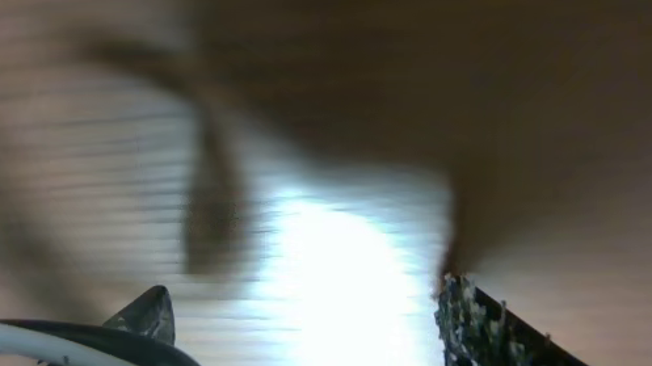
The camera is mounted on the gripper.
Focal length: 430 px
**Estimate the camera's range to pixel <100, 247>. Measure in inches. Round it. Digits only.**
4

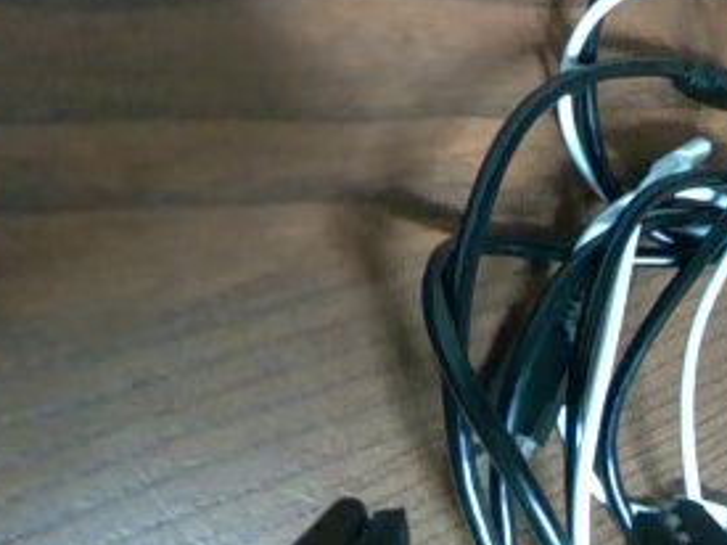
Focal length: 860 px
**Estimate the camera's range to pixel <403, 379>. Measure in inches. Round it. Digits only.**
7

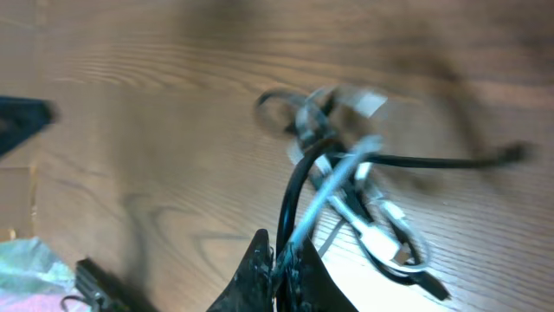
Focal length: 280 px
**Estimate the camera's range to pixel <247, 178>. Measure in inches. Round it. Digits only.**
14

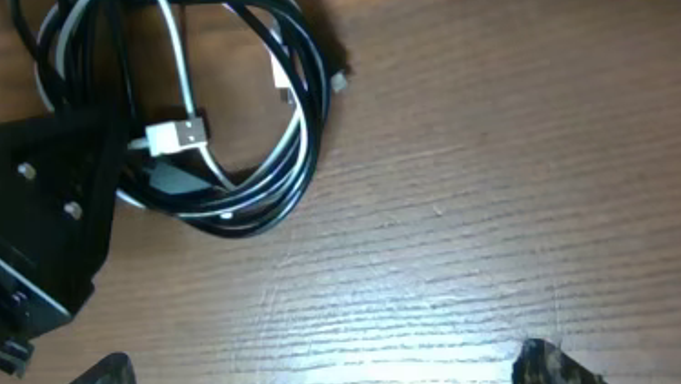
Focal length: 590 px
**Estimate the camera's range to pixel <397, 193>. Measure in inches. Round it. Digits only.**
10

